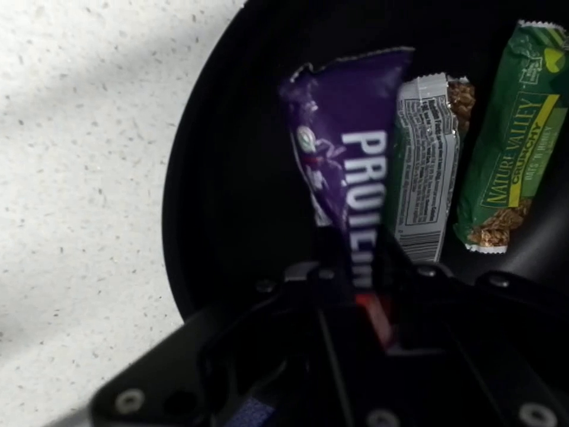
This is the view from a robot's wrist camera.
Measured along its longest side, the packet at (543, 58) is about 0.13 m.
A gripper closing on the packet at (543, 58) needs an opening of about 0.04 m.
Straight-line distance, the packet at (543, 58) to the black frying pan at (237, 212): 0.17 m.
